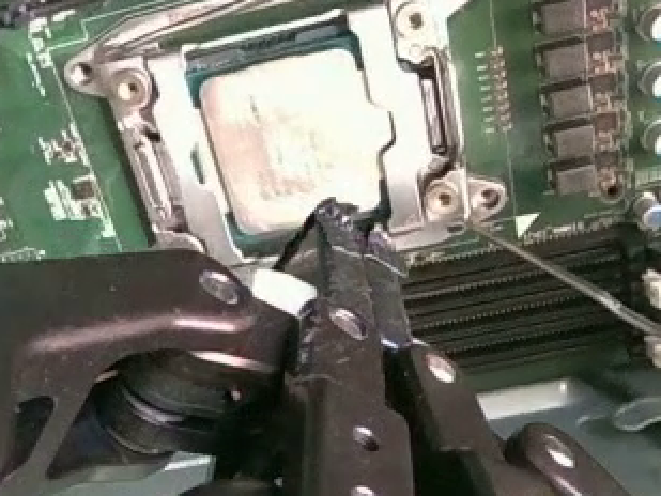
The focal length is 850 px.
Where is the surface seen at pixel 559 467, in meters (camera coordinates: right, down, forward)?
(0.030, 0.029, 0.112)

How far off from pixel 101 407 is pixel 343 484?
3.8cm

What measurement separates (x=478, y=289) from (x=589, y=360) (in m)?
0.043

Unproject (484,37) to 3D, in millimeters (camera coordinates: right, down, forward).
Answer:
(37, -50, 211)

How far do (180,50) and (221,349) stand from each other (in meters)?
0.117

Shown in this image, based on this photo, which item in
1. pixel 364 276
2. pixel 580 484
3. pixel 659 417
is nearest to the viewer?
pixel 580 484

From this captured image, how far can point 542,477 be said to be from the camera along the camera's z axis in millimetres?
109

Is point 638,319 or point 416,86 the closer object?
point 416,86

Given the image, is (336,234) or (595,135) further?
(595,135)

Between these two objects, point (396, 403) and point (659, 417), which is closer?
point (396, 403)

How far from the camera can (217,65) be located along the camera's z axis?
0.209 meters

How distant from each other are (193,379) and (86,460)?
0.016 meters

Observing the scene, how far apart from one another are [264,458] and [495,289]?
0.505 feet

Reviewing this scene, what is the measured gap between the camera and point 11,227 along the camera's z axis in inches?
9.06

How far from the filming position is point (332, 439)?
0.286ft

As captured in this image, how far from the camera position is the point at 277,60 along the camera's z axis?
205mm

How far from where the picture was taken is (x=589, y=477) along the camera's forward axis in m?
0.113

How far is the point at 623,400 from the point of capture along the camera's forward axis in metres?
0.247

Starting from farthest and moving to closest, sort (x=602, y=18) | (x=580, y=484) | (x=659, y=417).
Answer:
(x=659, y=417) → (x=602, y=18) → (x=580, y=484)

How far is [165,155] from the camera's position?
8.48 inches

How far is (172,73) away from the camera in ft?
0.676

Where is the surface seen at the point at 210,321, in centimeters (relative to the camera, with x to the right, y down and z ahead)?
(-1.5, 0.9, 10.4)

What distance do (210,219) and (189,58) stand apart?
4.1 centimetres
